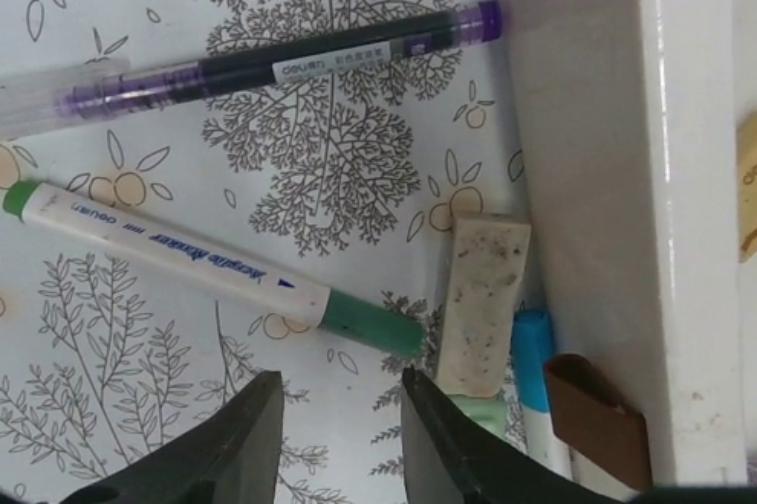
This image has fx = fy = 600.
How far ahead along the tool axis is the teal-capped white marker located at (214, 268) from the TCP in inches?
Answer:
1.4 inches.
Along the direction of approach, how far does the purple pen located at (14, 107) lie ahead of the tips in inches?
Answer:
2.4 inches.
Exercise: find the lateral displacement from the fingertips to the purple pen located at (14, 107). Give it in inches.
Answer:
Left by 3.5 inches.
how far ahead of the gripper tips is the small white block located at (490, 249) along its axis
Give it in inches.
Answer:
1.4 inches.
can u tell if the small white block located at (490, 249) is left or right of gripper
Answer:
Right.
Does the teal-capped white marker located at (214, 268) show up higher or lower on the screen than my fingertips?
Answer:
Higher.
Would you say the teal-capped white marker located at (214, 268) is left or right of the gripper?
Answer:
Left.
